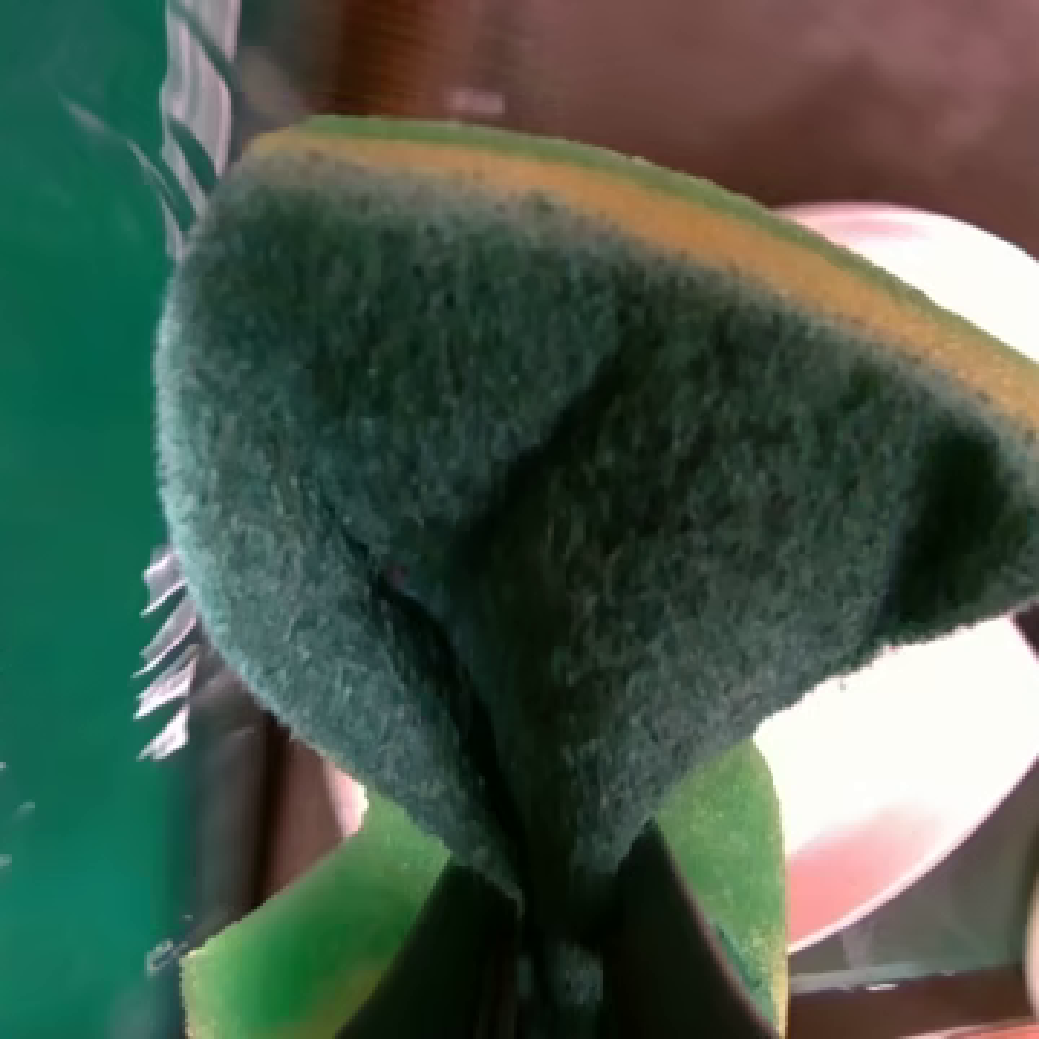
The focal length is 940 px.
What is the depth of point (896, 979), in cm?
30.6
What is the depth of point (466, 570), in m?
0.070
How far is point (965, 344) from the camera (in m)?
0.067
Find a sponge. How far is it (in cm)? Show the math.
Location: (601, 463)
Endpoints: (269, 706), (817, 236)
Apparent span = sqrt((817 - 269)^2 + (706 - 236)^2) = 722 px
Physical span ≈ 5.4 cm
Depth = focal length * physical span / apparent span = 940 * 5.4 / 722 = 7.0 cm
